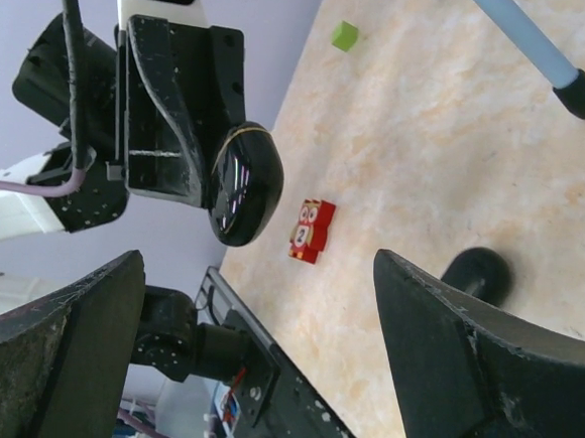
**The red owl block left of the gripper?
a. No b. Yes**
a

**how far in front of the tool tip is the red owl block, along the approach
a. 1.1 in b. 4.0 in c. 2.1 in d. 7.6 in**
d

